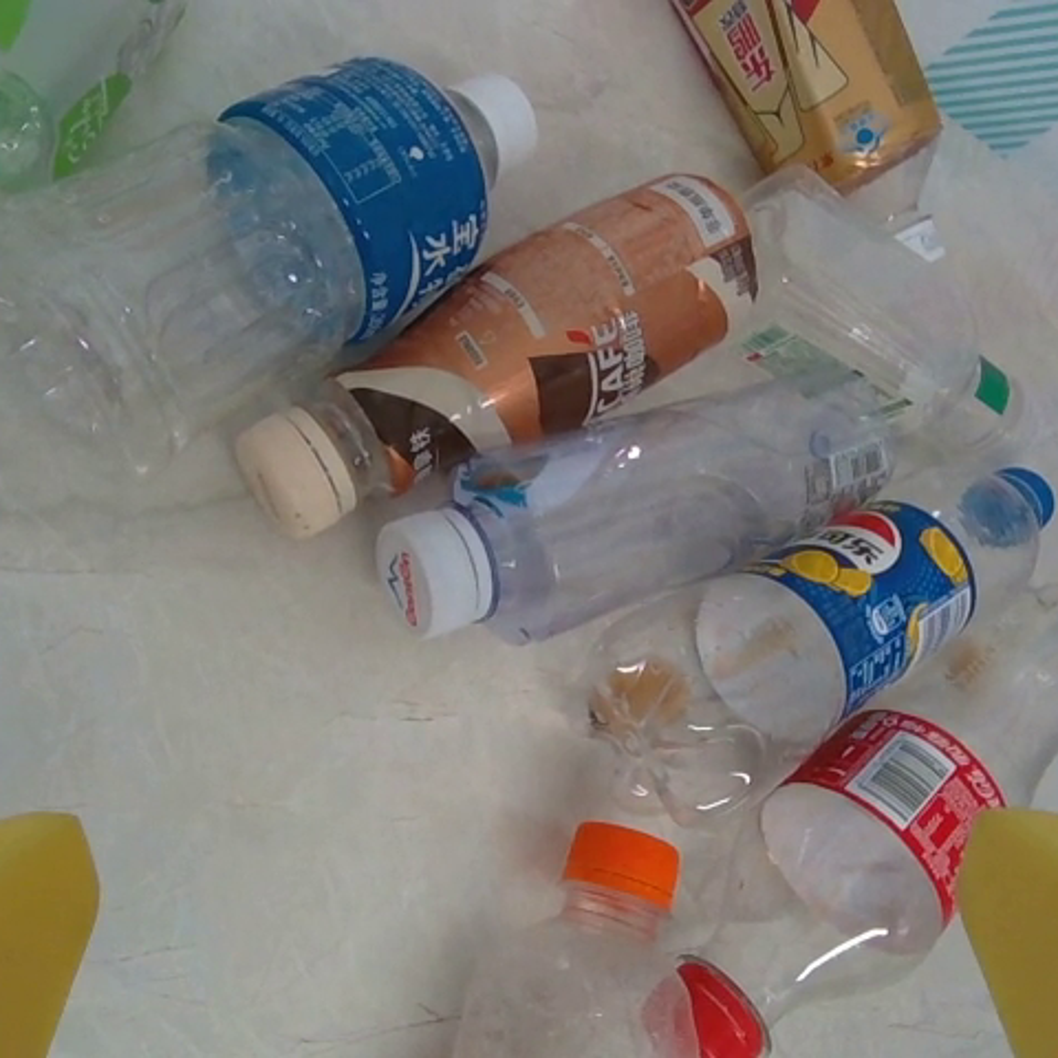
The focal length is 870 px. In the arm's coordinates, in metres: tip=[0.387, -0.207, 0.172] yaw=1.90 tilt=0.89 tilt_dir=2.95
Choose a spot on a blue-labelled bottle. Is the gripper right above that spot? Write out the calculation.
Blue-labelled bottle: pixel (355, 177)
Spot straight below the gripper: (212, 820)
Error right in the image: about 0.004 m
Error up in the image: about 0.144 m
Image right, in the arm's axes = (cos(yaw), sin(yaw)) = (cos(1.90), sin(1.90)) = (-0.323, 0.946)
Image up, in the arm's axes = (-sin(yaw), cos(yaw)) = (-0.946, -0.323)
Move = error right * image right + error up * image up = 0.004 * (-0.323, 0.946) + 0.144 * (-0.946, -0.323) = (-0.138, -0.043) m
New position = tip + move = (0.387, -0.207) + (-0.138, -0.043) = (0.249, -0.250) m
Length of the move = sqrt((-0.138)^2 + (-0.043)^2) = 0.145 m
Lined up (within 0.02 m)? 0.145 >= 0.02, so no
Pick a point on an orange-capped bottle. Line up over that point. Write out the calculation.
Orange-capped bottle: pixel (602, 926)
Spot straight below the gripper: (212, 820)
Error right in the image: about 0.093 m
Error up in the image: about -0.028 m
Image right, in the arm's axes = (cos(yaw), sin(yaw)) = (cos(1.90), sin(1.90)) = (-0.323, 0.946)
Image up, in the arm's axes = (-sin(yaw), cos(yaw)) = (-0.946, -0.323)
Move = error right * image right + error up * image up = 0.093 * (-0.323, 0.946) + (-0.028) * (-0.946, -0.323) = (-0.004, 0.097) m
New position = tip + move = (0.387, -0.207) + (-0.004, 0.097) = (0.383, -0.110) m
Length of the move = sqrt((-0.004)^2 + 0.097^2) = 0.097 m
Lined up before the move (within 0.02 m)? 0.097 >= 0.02, so no
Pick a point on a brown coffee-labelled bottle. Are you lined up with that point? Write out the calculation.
Brown coffee-labelled bottle: pixel (554, 353)
Spot straight below the gripper: (212, 820)
Error right in the image: about 0.066 m
Error up in the image: about 0.120 m
Image right, in the arm's axes = (cos(yaw), sin(yaw)) = (cos(1.90), sin(1.90)) = (-0.323, 0.946)
Image up, in the arm's axes = (-sin(yaw), cos(yaw)) = (-0.946, -0.323)
Move = error right * image right + error up * image up = 0.066 * (-0.323, 0.946) + 0.120 * (-0.946, -0.323) = (-0.135, 0.024) m
New position = tip + move = (0.387, -0.207) + (-0.135, 0.024) = (0.252, -0.183) m
Length of the move = sqrt((-0.135)^2 + 0.024^2) = 0.137 m
Lined up (within 0.02 m)? 0.137 >= 0.02, so no
